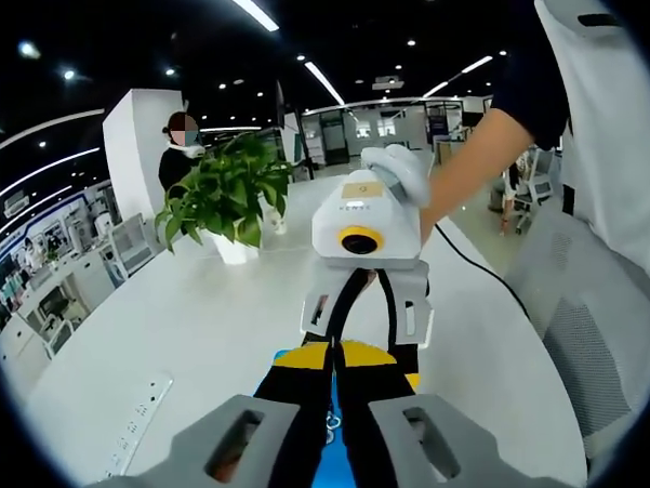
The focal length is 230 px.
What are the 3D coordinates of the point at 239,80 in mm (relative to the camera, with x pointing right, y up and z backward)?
(-1572, 2922, -3139)

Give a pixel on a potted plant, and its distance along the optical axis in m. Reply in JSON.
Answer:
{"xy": [225, 200], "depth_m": 0.487}

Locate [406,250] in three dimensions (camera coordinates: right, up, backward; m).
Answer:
(0.054, -0.004, -0.146)

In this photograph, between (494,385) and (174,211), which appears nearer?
(494,385)

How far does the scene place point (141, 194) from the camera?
87.40 inches

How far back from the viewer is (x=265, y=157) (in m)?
0.536

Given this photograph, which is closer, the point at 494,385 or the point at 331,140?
the point at 494,385

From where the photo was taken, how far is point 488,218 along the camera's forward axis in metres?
2.418

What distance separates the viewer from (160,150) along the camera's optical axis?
2356 millimetres

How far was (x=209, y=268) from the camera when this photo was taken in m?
0.623

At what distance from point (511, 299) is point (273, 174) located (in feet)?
1.887

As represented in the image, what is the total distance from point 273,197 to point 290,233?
0.237 meters

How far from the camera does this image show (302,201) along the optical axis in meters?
1.127

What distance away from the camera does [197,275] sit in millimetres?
600

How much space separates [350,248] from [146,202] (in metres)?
3.192

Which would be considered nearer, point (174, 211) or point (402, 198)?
point (402, 198)

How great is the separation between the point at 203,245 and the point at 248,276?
1.392ft

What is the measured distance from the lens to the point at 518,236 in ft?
6.071
